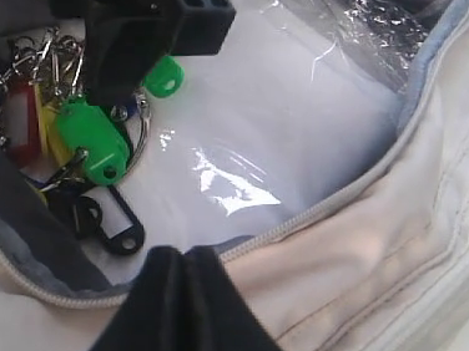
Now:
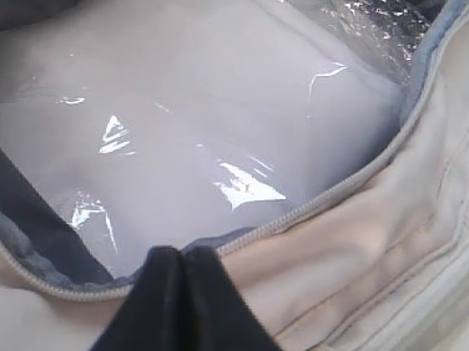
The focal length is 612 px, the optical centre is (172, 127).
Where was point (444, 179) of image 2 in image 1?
[440, 189]
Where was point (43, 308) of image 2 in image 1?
[40, 314]
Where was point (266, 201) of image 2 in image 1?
[262, 205]
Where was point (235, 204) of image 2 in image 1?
[231, 210]
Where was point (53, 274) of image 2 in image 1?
[51, 281]
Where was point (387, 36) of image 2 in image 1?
[385, 44]
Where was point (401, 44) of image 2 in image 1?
[398, 52]
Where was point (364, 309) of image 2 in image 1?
[360, 317]
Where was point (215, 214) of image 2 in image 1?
[211, 220]
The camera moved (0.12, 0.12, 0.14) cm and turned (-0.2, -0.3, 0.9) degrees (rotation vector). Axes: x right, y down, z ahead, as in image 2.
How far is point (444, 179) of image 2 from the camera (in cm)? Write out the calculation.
Match in image 1: (440, 189)
Lens distortion: small
With the camera's turn undone = (440, 189) rotated by (0.2, 0.3, -0.9) degrees = (445, 183)
Parallax in y = 183 - 179 = 4 px, too small to triangulate
Estimated depth ≈ 24.0 cm
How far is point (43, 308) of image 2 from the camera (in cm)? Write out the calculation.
Match in image 1: (40, 314)
Lens distortion: small
With the camera's turn undone = (40, 314) rotated by (0.2, 0.3, -0.9) degrees = (46, 313)
Parallax in y = 313 - 308 = 5 px, too small to triangulate
Estimated depth ≈ 18.6 cm
